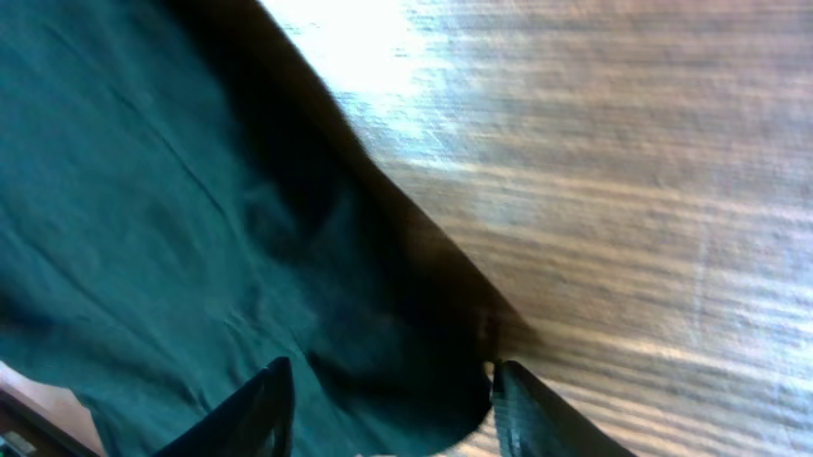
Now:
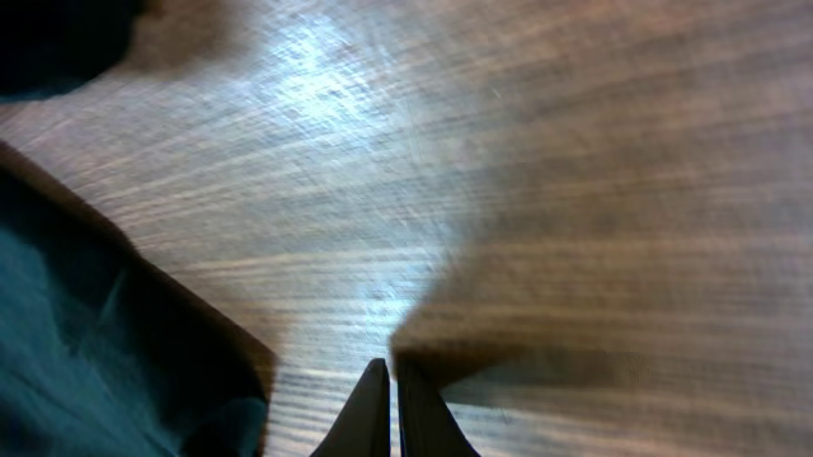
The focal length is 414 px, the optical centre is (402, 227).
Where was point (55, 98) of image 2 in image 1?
out of view
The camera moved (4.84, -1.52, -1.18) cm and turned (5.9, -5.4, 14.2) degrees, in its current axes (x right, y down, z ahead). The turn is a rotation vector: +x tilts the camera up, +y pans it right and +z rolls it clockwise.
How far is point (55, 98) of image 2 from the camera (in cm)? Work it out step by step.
In image 1: out of view, so can't triangulate
Estimated depth ≈ 11.6 cm
